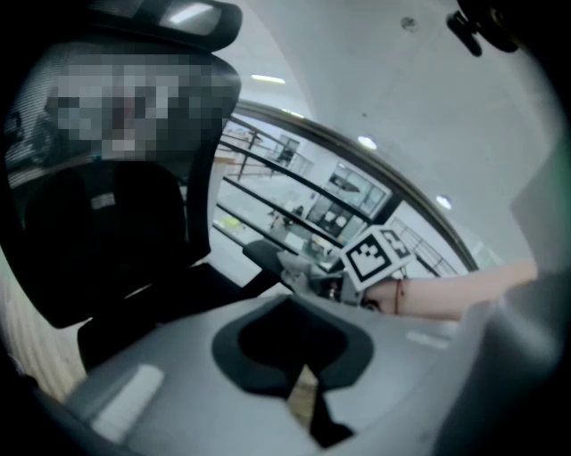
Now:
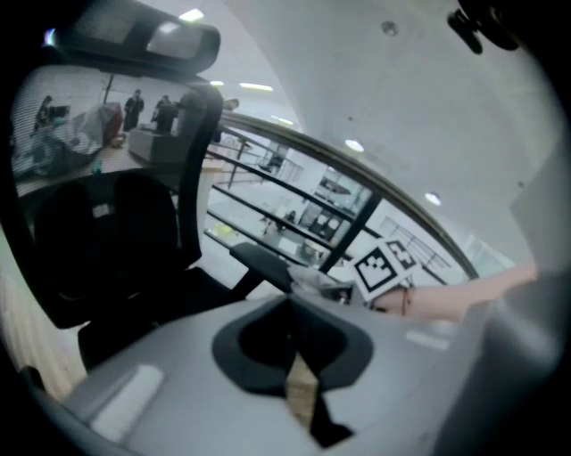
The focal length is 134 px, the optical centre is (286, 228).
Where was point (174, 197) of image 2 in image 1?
[182, 187]
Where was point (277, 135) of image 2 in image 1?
[294, 126]
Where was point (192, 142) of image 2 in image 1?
[204, 128]
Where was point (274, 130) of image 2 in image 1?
[291, 121]
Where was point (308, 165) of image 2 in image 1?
[318, 160]
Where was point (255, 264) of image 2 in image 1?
[267, 262]
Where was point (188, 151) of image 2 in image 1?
[200, 139]
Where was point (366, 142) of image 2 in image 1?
[379, 139]
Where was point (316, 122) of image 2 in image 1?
[328, 116]
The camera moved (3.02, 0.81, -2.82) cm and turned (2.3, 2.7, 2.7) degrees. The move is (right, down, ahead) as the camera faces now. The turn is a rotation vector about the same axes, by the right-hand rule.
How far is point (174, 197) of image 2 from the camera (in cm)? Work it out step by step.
In image 1: (182, 187)
Lens distortion: too large to triangulate
Depth by eye ≈ 26.3 cm
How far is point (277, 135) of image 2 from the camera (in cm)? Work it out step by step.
In image 1: (294, 126)
Lens distortion: too large to triangulate
Depth by eye ≈ 51.3 cm
